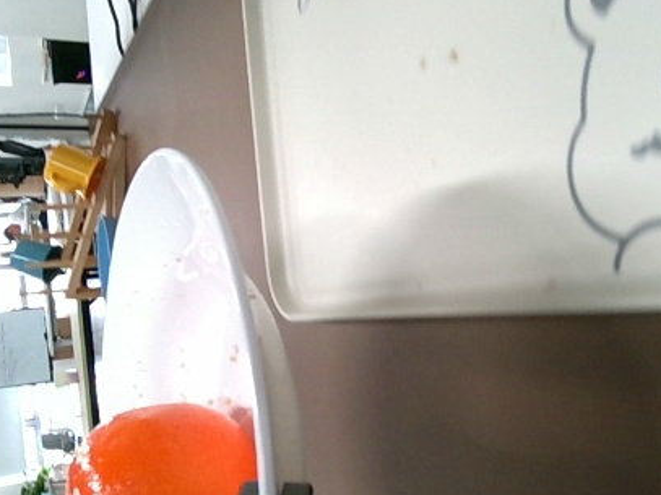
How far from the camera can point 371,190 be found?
316 mm

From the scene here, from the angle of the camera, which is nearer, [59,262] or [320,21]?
[320,21]

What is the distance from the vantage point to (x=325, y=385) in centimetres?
38.0

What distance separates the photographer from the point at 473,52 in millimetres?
243

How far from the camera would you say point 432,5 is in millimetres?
265

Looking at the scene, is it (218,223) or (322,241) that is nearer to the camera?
(218,223)

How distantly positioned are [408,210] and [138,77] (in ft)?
2.147

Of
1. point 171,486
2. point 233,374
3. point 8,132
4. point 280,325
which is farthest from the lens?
point 8,132

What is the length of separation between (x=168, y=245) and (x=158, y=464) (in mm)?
99

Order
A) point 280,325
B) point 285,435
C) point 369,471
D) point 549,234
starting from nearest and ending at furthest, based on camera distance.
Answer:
point 285,435, point 549,234, point 369,471, point 280,325

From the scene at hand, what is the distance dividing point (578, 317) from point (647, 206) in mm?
44

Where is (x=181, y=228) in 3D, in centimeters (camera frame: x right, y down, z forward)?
(-5.8, -0.7, 24.4)

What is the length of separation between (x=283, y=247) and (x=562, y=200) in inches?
9.22

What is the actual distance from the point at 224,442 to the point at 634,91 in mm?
158

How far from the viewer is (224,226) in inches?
6.51

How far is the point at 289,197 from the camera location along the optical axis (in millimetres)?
407

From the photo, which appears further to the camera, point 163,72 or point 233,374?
point 163,72

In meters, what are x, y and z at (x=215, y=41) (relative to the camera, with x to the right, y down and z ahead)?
(-0.097, -0.173, 0.539)

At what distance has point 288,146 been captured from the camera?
406 mm

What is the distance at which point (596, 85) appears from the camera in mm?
193

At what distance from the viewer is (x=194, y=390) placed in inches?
10.66

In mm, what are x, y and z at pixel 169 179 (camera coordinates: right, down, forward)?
(-59, -25, 232)

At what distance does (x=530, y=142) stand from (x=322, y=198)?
165 millimetres
